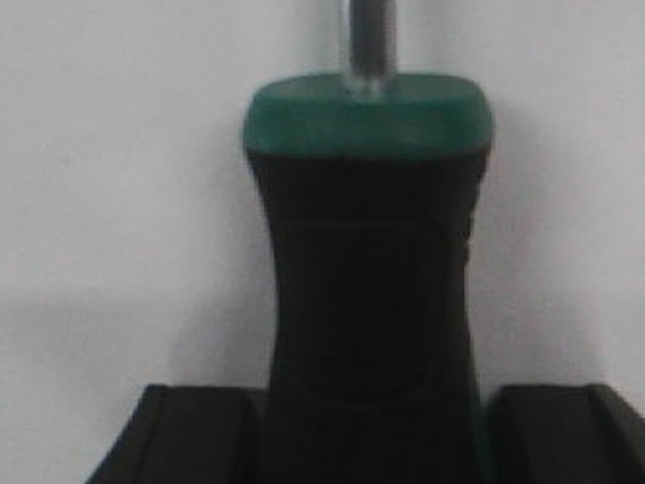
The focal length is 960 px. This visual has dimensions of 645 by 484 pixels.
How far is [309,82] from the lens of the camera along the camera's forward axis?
9.9 centimetres

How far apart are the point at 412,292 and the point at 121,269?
4.1cm

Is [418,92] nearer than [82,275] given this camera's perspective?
Yes

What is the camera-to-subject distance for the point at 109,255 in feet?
0.386

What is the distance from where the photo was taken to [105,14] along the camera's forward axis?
0.110 meters

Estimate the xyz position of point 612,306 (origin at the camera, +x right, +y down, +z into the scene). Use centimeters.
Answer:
(3.5, 0.8, 11.5)

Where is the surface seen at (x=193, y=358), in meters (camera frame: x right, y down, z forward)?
(-0.016, 0.014, 0.119)

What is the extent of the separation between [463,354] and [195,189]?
0.038 meters

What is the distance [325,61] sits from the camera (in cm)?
10.9

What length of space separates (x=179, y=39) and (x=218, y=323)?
0.112ft

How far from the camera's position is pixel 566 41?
10.7 centimetres

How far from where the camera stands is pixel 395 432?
0.314 ft

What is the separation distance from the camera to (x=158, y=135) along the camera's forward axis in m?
0.113

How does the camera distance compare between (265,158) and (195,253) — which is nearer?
(265,158)

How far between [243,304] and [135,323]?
0.013m

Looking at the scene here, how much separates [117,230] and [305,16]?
3.4cm

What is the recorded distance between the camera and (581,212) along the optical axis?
0.113 meters

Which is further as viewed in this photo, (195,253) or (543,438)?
(195,253)

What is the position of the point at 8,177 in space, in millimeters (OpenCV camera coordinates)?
(-37, -8, 116)

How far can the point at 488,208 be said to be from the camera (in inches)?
4.44

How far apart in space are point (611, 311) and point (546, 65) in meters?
0.031
